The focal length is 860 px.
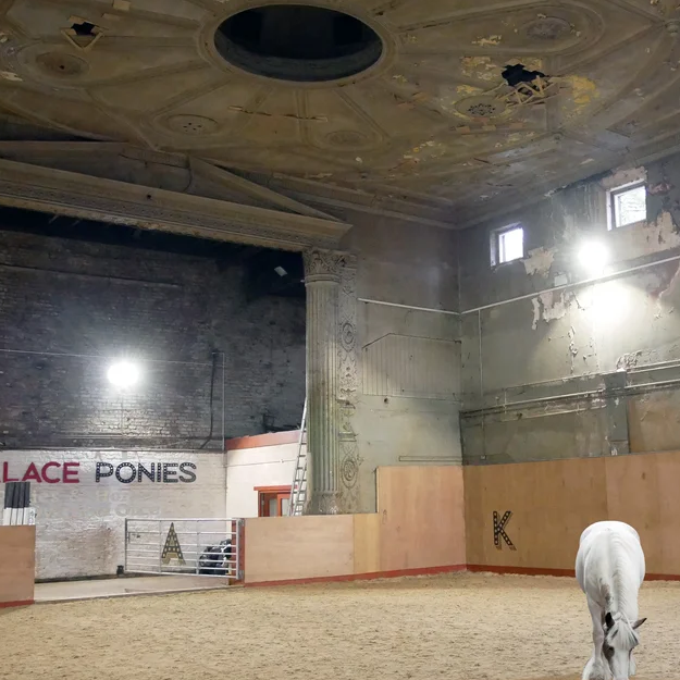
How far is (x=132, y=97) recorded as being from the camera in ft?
38.4

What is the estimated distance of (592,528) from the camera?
5975 millimetres

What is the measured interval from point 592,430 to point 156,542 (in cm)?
870

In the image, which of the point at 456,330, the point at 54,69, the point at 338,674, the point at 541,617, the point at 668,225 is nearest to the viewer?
the point at 338,674

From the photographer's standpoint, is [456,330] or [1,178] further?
[456,330]

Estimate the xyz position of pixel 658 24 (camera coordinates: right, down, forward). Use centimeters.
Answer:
(369, -365, 1009)

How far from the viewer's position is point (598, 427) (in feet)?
45.0

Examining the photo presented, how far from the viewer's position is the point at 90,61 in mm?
10752

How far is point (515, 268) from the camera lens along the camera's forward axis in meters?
15.5

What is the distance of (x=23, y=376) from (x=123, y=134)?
5934 mm

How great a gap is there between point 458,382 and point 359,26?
7315 mm

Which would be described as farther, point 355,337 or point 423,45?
point 355,337

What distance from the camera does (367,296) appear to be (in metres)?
15.3

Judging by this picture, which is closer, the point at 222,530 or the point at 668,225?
the point at 668,225

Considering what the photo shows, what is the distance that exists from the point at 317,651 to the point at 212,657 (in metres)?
0.86

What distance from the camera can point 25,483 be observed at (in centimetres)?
1568

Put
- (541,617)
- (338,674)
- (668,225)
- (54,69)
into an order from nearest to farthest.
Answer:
(338,674)
(541,617)
(54,69)
(668,225)

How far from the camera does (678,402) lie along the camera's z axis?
12658 millimetres

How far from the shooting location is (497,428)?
15410mm

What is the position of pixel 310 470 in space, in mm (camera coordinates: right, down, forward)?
(-489, 2178, 14314)

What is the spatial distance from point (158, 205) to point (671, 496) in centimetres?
887

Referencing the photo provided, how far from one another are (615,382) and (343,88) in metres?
6.20

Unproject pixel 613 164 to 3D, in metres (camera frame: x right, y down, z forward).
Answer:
(4.40, -2.81, 13.96)
